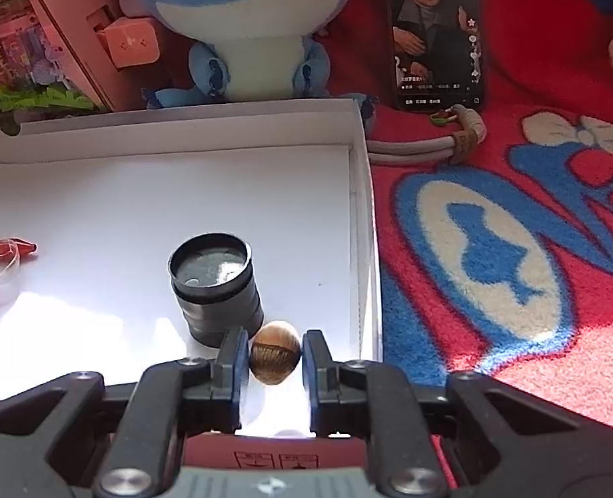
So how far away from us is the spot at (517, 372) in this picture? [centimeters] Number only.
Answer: 18.7
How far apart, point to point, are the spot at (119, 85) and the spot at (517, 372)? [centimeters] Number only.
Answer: 31.8
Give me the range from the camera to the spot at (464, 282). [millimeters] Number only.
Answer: 225
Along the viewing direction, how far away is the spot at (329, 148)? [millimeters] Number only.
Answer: 317
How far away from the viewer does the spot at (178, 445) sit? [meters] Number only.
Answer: 0.069
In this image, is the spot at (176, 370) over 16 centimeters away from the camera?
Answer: nope
